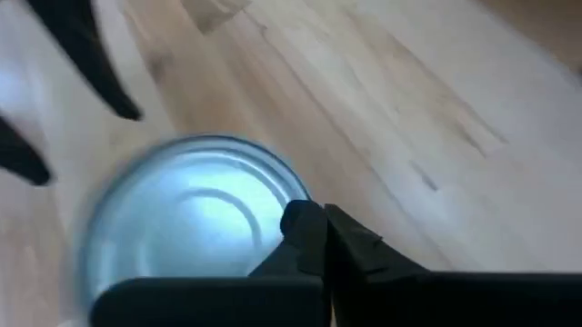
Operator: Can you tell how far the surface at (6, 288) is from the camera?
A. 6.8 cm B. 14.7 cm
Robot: B
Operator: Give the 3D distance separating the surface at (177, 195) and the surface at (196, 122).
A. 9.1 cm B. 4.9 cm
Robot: B
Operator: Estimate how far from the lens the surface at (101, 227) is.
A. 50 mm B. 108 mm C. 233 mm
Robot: B
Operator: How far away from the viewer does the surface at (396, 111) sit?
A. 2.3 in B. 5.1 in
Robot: B
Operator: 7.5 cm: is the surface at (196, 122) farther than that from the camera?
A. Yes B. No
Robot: A
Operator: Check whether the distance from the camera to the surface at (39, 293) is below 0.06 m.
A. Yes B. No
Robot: B
